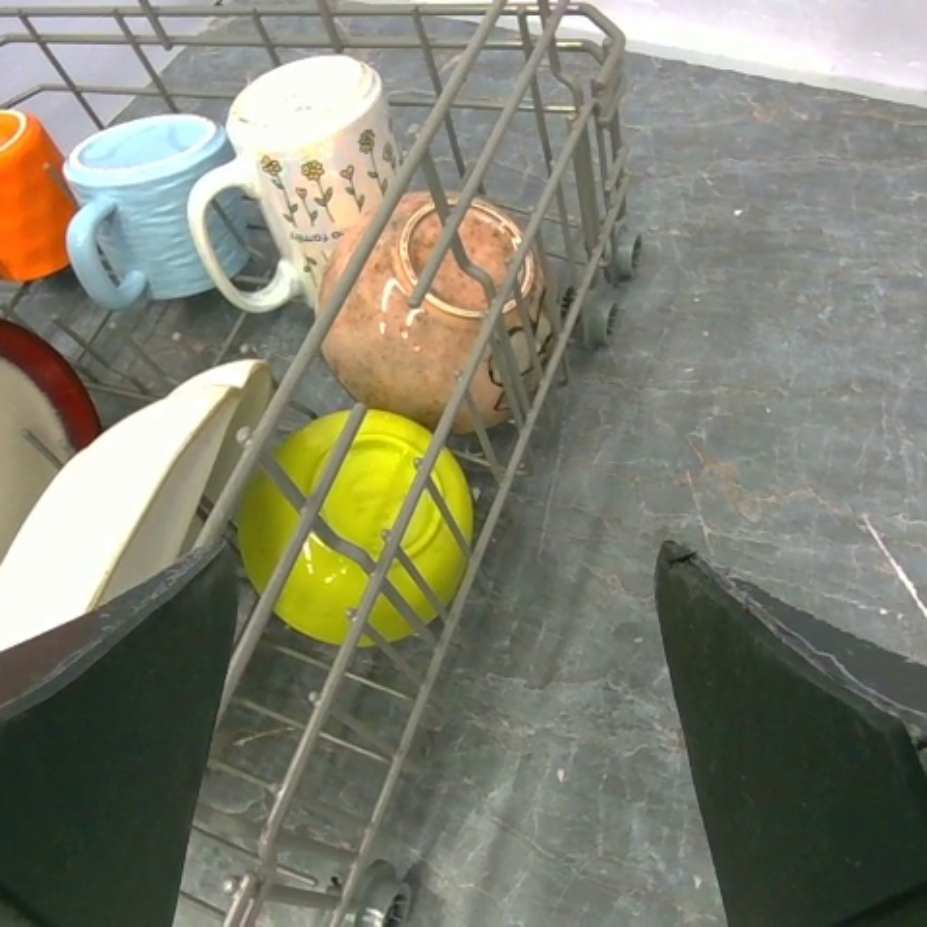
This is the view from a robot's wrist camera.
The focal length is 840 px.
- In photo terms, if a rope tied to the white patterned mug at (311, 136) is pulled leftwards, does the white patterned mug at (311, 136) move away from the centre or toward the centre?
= away from the centre
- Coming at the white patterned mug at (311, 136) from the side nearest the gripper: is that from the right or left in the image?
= right
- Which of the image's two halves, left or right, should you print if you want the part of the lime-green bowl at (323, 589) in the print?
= left
